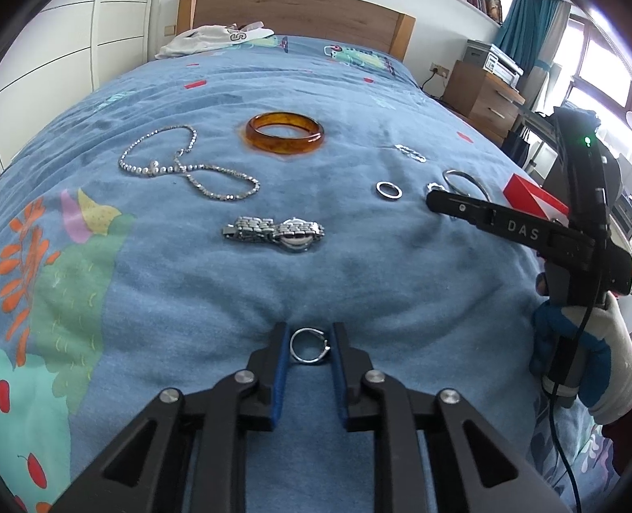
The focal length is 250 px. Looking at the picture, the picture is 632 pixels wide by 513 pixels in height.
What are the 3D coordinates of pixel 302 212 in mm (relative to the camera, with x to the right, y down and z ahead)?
(-9, -28, 156)

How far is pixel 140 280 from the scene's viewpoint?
0.104m

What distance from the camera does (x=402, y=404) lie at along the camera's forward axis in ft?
0.206

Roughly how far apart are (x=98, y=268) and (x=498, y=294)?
0.844 feet

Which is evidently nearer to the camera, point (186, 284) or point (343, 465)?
point (343, 465)

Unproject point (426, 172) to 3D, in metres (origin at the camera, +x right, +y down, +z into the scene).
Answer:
(0.111, -0.085, 0.222)

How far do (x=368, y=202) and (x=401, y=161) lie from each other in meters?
0.088

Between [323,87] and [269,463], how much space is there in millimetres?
501

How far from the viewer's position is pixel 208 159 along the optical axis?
171 mm

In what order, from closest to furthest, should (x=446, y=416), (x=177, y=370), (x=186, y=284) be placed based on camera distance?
1. (x=446, y=416)
2. (x=177, y=370)
3. (x=186, y=284)

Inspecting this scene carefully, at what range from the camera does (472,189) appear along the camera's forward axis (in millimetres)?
237

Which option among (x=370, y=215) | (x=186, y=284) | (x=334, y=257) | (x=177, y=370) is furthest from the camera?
(x=370, y=215)

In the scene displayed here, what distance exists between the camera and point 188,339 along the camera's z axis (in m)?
0.095

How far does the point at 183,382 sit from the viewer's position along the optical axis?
83 mm

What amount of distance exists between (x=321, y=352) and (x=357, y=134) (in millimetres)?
227

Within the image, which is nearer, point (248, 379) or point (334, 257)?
point (248, 379)

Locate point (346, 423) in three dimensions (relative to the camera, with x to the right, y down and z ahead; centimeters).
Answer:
(1.0, 5.2, 6.5)

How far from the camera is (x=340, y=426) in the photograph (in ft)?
0.278

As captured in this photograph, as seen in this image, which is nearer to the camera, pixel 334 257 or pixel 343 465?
pixel 343 465

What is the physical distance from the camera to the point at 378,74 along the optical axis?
0.937 m

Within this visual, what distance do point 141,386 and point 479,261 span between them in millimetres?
219

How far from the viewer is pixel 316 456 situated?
0.244ft

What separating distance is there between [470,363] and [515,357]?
4.5 cm
